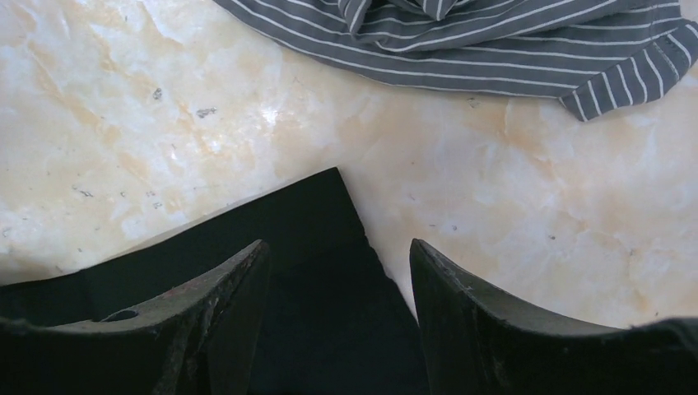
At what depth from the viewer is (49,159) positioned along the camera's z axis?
186mm

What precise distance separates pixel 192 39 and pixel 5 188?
13.2cm

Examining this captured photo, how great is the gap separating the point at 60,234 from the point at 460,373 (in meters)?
0.219

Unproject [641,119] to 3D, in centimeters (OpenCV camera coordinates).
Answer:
(14.9, -4.1, 18.0)

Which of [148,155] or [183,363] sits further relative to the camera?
[148,155]

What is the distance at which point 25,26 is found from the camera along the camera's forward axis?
0.171m

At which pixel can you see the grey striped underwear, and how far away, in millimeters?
[494, 41], 157 millimeters

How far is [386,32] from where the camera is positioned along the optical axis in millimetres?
149

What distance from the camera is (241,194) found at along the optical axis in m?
0.190

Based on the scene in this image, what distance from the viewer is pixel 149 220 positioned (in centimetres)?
19.3

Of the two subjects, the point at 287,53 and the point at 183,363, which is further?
the point at 287,53

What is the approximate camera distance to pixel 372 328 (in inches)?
7.92

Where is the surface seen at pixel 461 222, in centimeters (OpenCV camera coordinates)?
(6.1, 1.2, 19.3)

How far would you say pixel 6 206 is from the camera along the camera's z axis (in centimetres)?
19.2

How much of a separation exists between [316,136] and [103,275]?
0.144 metres

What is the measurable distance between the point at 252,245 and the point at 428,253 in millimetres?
66

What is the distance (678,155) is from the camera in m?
0.184

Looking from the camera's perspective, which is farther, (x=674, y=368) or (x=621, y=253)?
(x=621, y=253)
